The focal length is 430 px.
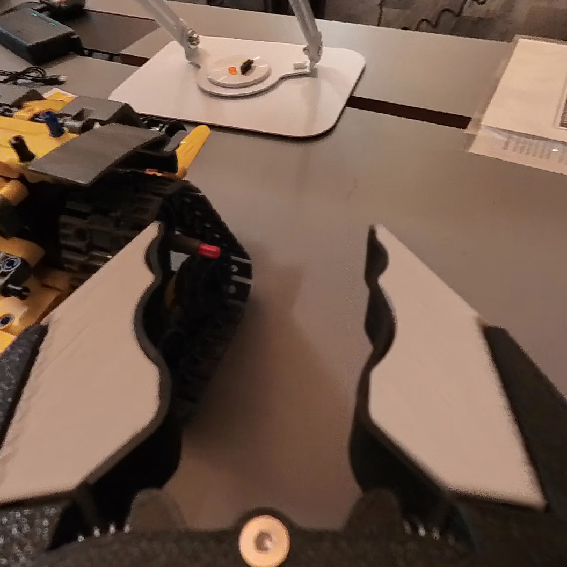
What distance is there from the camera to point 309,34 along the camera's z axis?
0.365m

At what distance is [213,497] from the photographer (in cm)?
19.3

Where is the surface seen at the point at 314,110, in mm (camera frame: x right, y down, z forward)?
(26, -155, 379)

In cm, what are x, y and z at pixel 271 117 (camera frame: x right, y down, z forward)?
(-1.2, -14.8, 37.5)

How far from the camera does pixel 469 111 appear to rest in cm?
37.0

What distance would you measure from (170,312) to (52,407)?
0.112m

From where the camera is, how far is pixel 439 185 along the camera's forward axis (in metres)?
0.313

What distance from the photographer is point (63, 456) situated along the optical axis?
6.6 centimetres

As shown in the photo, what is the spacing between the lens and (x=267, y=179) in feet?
1.073

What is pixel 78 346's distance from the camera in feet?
0.279

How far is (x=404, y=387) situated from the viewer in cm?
7.8

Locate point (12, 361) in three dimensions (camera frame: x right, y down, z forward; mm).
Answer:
(-51, 14, 81)

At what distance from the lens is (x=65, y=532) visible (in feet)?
0.191
